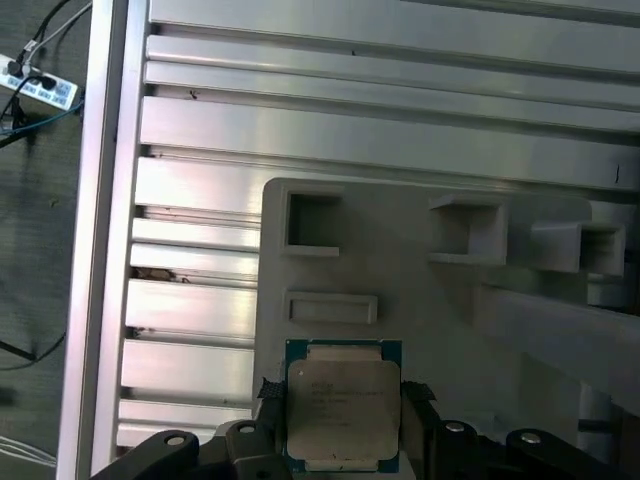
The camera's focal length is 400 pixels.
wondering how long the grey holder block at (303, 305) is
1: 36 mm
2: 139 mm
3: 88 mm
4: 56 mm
4
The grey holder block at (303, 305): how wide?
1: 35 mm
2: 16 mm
2
